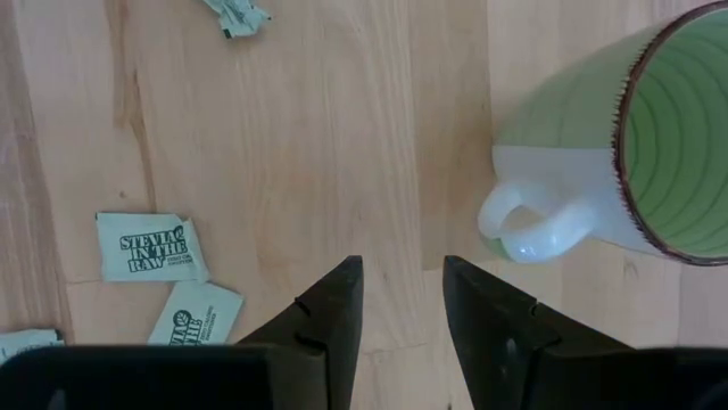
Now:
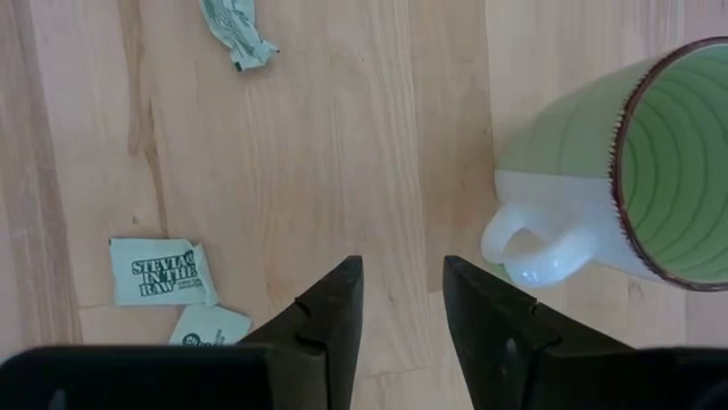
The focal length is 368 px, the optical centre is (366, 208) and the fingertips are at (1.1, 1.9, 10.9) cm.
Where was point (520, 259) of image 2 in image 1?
[517, 234]
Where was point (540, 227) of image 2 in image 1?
[538, 203]
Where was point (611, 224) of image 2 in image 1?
[612, 196]
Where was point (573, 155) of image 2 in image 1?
[574, 126]
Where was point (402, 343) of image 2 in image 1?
[396, 321]
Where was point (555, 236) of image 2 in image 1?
[553, 211]
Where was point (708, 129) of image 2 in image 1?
[711, 100]
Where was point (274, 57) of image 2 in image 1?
[265, 24]
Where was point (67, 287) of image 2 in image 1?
[53, 262]
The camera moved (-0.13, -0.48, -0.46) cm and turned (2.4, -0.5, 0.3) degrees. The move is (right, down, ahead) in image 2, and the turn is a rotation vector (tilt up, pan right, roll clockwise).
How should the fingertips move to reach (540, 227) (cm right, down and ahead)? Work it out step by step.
Same point in image 1: (538, 203)
Lens distortion: small
With the camera's turn undone = (538, 203) rotated by (-2.4, 0.5, -0.3) degrees = (542, 218)
Disparity in y = 218 - 227 = -9 px, too small to triangulate
Depth ≈ 16.5 cm
Right of the camera = (x - centre x) · depth / focal length = (540 - 366) · 16.5 / 368 = 7.8 cm
Down from the camera = (y - centre y) · depth / focal length = (227 - 208) · 16.5 / 368 = 0.9 cm
From the fingertips = (right, down, depth) - fingertips = (7.8, 0.9, 16.5) - (1.1, 1.9, 10.9) = (6.7, -1.0, 5.6) cm
Between the fingers? no
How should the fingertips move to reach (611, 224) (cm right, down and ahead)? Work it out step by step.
Same point in image 1: (612, 196)
Lens distortion: small, but there's too little parallax to triangulate reliably
Depth ≈ 12.4 cm
Right of the camera = (x - centre x) · depth / focal length = (611 - 366) · 12.4 / 368 = 8.3 cm
Down from the camera = (y - centre y) · depth / focal length = (224 - 208) · 12.4 / 368 = 0.5 cm
From the fingertips = (right, down, depth) - fingertips = (8.3, 0.5, 12.4) - (1.1, 1.9, 10.9) = (7.2, -1.4, 1.5) cm
Between the fingers? no
